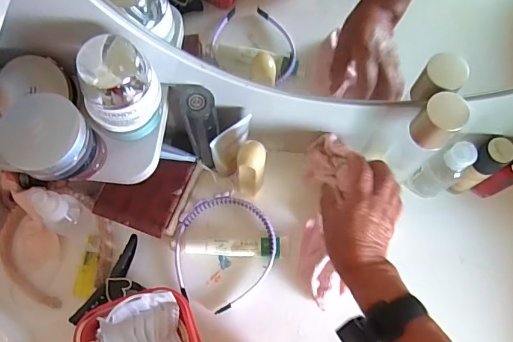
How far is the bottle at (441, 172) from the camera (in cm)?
53.1
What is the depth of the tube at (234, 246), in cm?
56.0
